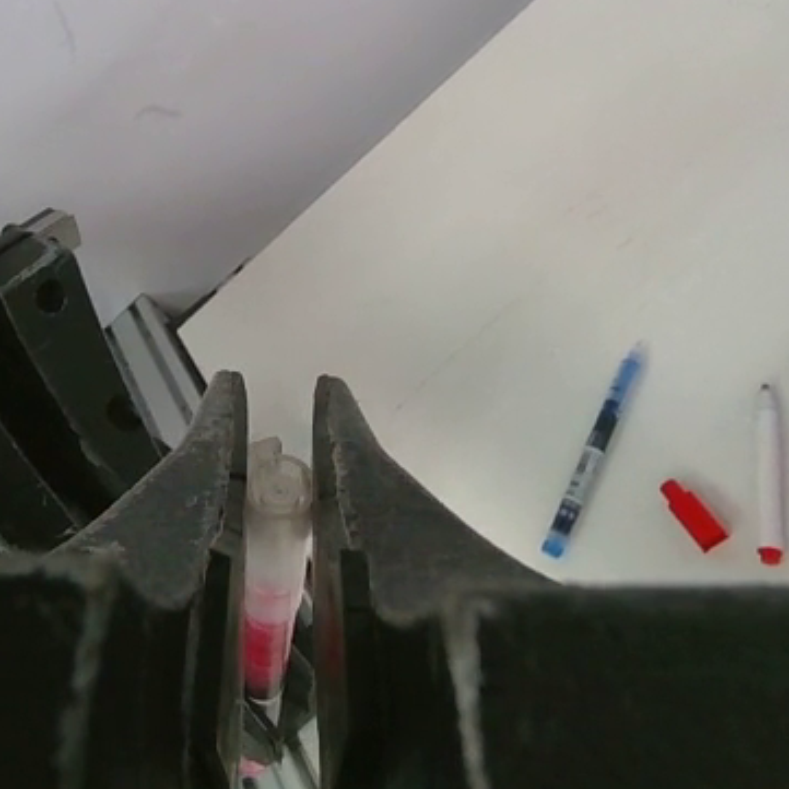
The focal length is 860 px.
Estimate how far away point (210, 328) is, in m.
0.674
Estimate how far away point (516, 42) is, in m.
0.663
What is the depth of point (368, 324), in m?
0.579
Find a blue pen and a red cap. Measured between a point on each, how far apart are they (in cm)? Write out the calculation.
Blue pen: at (619, 396), depth: about 43.9 cm
Red cap: at (691, 512), depth: about 38.1 cm
Offset in the image plane: about 4.6 cm
Depth offset = 43.9 - 38.1 = 5.8 cm
Straight-line distance = sqrt(offset in the image plane^2 + depth offset^2) = sqrt(4.6^2 + 5.8^2) = 7.4 cm
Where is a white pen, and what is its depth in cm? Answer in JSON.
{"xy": [768, 411], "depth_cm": 39.1}
